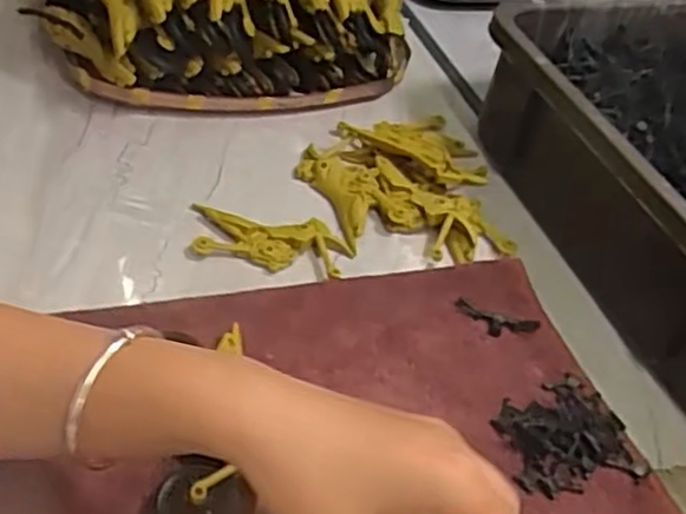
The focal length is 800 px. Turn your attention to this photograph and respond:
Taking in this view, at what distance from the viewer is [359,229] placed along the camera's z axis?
0.524 m

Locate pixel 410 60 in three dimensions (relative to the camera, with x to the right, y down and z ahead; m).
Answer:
(0.057, -0.169, 0.689)

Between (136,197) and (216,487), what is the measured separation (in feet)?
0.727

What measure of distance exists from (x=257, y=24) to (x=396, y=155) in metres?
0.138

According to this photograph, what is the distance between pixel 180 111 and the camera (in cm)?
57.9

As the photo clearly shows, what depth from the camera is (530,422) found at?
0.432m

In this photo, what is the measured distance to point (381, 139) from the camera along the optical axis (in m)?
0.577

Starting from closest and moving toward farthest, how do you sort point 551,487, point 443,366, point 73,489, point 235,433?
1. point 235,433
2. point 73,489
3. point 551,487
4. point 443,366

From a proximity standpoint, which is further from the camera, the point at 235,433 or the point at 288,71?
the point at 288,71

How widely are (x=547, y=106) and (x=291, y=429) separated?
0.330 metres

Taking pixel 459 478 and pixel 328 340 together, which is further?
pixel 328 340

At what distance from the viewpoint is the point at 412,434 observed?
0.968ft

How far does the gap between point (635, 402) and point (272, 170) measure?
0.278 m

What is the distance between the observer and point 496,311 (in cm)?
49.0

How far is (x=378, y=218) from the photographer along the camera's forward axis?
0.538 metres

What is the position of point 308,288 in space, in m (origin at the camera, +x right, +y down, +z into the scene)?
(-0.021, 0.019, 0.481)

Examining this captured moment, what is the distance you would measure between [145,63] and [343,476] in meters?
0.359

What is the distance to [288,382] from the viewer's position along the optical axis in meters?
0.300

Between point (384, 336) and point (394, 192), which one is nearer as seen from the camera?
point (384, 336)

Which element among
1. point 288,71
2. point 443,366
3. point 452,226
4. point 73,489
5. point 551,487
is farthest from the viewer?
point 288,71

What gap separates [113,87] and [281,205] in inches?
5.81

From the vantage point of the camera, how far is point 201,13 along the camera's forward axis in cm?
53.4

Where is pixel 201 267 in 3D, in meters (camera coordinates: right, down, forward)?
(-0.087, 0.006, 0.481)
